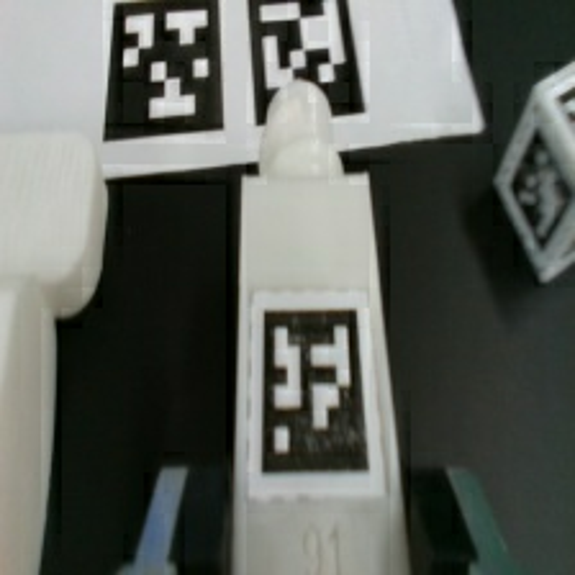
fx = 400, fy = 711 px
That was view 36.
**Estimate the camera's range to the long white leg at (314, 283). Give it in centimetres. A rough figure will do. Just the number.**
8

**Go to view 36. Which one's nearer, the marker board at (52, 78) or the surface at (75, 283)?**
surface at (75, 283)

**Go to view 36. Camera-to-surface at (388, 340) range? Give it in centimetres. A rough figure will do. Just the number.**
15

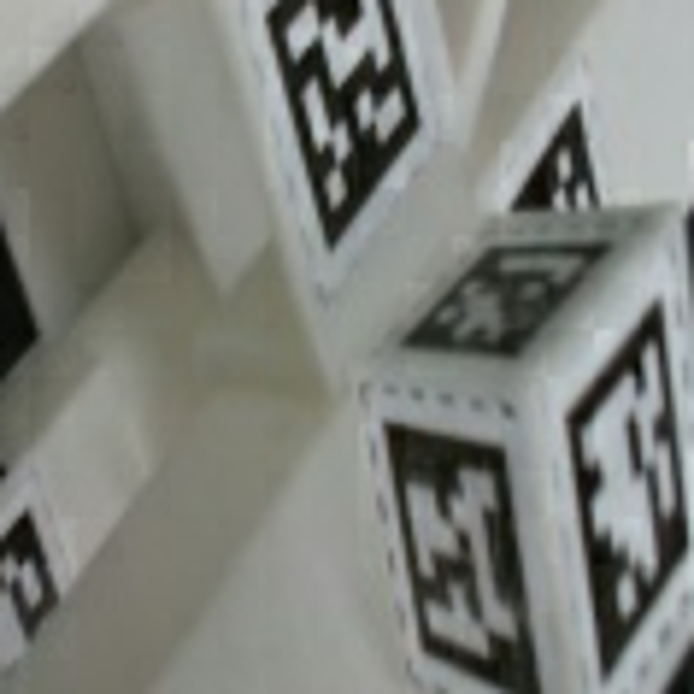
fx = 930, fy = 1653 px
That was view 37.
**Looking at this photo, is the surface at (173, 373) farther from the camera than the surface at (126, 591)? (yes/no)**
Yes

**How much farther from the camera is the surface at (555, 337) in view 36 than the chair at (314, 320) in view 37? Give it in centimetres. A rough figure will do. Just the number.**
3

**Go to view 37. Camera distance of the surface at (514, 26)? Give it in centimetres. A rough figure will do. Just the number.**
16

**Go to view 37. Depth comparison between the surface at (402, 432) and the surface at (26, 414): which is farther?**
surface at (26, 414)

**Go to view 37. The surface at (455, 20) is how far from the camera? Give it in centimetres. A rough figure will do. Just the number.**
15

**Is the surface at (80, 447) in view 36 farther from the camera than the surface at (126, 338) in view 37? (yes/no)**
No

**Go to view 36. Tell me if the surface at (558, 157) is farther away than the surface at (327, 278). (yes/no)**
Yes

